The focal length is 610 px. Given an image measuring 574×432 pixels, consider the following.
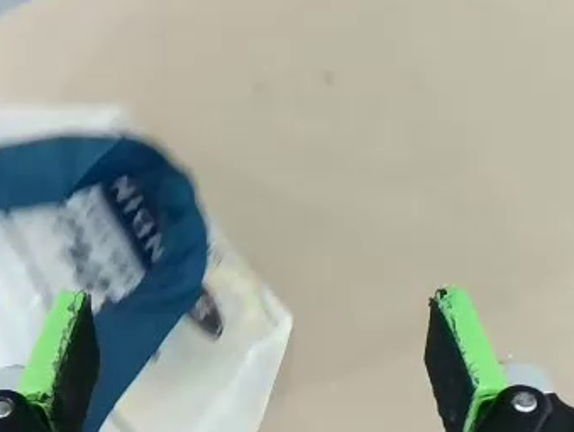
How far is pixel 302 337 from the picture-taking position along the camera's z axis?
523 mm

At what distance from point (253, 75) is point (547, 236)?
0.299 metres

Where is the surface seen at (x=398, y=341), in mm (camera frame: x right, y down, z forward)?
(97, 110, 526)

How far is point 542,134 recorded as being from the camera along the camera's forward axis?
518 millimetres

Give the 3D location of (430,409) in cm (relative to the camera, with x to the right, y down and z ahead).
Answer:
(13.0, 17.7, 53.1)

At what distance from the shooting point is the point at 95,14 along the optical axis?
0.500m

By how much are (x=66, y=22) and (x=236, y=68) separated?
6.23 inches

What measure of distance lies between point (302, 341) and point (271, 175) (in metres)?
0.145

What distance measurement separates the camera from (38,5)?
1.632ft

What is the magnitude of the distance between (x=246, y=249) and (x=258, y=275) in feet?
0.078

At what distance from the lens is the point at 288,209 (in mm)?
515

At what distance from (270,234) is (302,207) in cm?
3.5

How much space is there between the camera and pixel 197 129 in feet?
1.670

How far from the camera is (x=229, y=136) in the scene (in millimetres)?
510

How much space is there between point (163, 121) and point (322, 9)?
0.547 feet

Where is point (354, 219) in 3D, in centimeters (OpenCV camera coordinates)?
(5.7, 0.3, 51.7)

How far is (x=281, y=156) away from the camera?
0.512 metres

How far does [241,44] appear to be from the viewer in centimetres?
50.5
